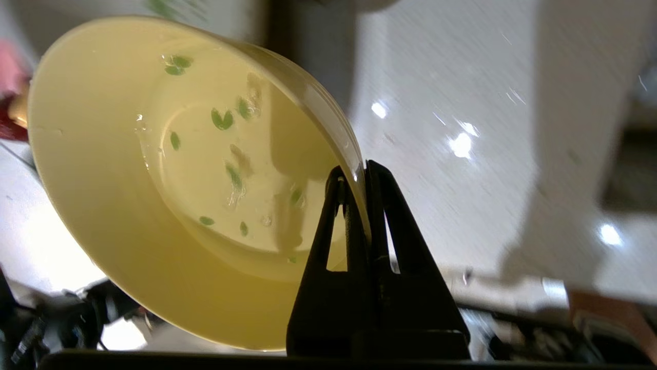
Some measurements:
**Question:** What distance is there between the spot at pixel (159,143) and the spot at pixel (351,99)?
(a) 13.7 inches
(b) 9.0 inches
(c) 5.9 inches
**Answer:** b

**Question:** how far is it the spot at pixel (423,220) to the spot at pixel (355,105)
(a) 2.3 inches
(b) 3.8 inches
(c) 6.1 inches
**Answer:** c

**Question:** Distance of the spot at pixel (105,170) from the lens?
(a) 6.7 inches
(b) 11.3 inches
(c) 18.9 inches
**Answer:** a

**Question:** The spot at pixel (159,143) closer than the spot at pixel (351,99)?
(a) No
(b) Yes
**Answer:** b

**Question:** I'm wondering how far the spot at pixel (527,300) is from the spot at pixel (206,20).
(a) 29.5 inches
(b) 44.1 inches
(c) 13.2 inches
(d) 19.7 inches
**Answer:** d

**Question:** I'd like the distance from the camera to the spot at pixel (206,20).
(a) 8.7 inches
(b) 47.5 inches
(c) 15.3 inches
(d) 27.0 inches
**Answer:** c

